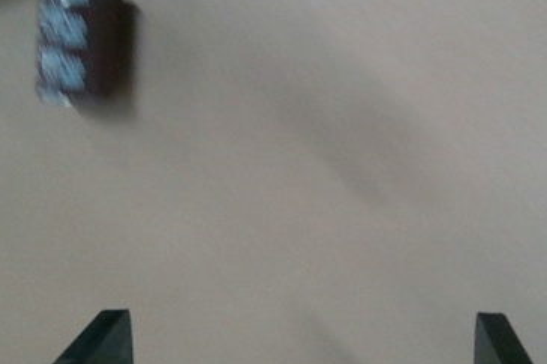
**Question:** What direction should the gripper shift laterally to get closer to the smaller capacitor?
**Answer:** left

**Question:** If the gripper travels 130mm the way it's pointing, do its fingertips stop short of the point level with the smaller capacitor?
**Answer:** no

